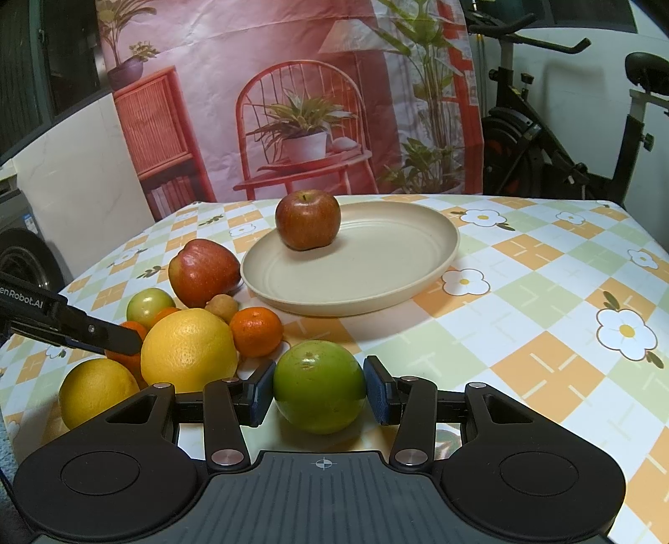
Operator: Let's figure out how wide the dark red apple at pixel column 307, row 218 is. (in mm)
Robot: 65 mm
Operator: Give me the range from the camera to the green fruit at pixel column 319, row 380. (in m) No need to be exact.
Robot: 0.12 m
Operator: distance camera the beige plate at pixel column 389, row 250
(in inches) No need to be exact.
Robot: 11 in
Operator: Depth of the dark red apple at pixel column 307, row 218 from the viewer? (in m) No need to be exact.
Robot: 0.29 m
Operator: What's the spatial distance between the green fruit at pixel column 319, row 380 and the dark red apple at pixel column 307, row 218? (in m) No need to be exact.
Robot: 0.20 m
